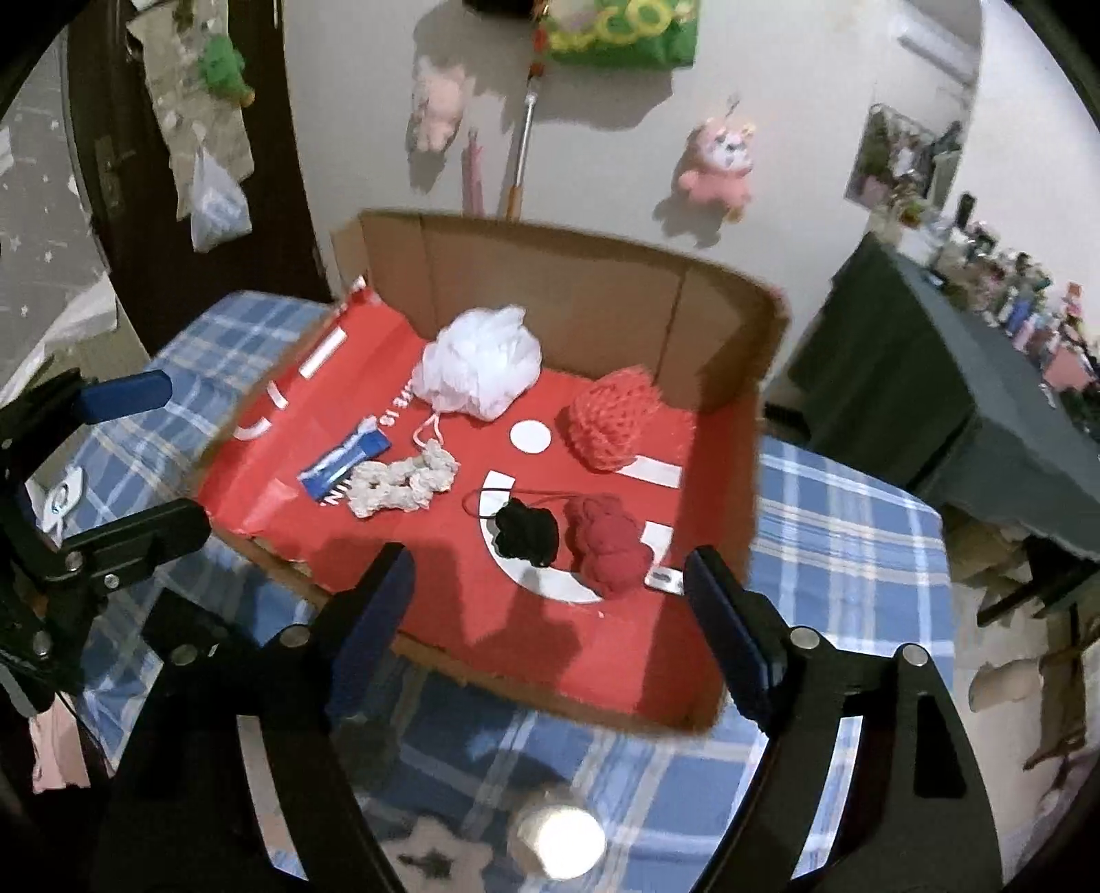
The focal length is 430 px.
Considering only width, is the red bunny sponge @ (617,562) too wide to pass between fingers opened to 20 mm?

Yes

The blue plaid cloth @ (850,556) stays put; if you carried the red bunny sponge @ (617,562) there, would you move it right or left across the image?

right

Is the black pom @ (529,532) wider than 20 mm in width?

Yes

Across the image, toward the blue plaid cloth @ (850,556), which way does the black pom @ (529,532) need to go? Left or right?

right

